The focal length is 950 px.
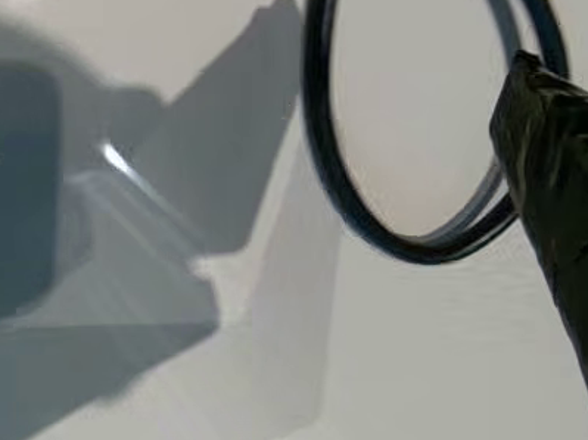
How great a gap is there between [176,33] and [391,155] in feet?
0.164

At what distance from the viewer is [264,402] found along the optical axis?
20.8 cm

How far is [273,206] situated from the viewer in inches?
7.61

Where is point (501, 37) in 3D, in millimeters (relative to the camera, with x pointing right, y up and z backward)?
(41, 38, -207)

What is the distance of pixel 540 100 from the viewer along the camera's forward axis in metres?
0.127

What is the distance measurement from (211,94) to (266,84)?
12mm

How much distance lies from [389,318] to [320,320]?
17 mm

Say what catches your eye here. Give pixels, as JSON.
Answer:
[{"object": "looped black cable", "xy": [317, 41]}]

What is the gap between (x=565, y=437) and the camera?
0.843ft

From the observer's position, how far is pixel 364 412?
22.1 cm

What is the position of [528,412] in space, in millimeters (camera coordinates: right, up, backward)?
(52, -45, -246)

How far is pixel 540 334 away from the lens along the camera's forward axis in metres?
0.239

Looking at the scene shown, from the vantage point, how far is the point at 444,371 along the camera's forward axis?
22.8 centimetres

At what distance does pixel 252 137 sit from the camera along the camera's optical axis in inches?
7.54

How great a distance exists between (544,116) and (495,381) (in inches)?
4.81
